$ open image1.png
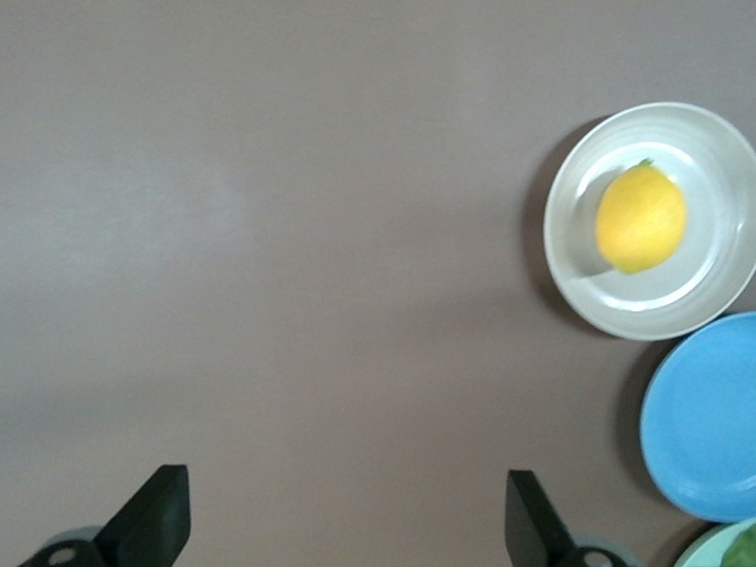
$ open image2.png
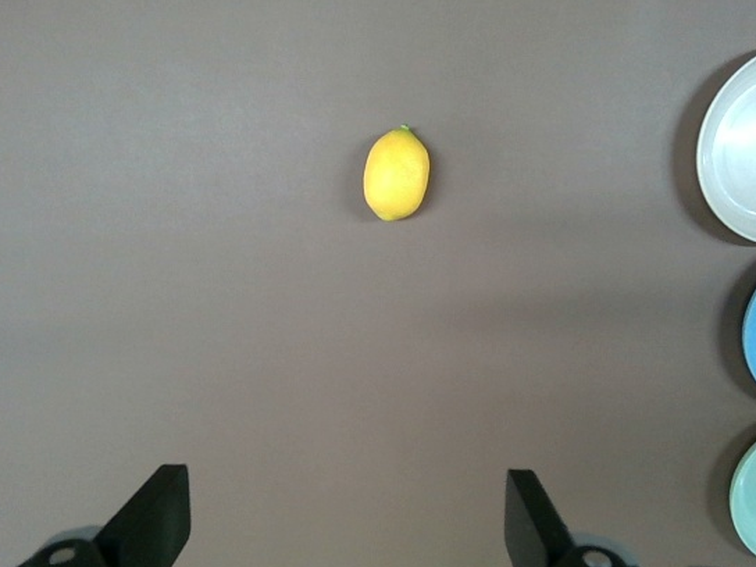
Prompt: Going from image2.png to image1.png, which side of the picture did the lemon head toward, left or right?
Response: right

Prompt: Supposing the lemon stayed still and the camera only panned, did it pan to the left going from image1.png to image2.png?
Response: no

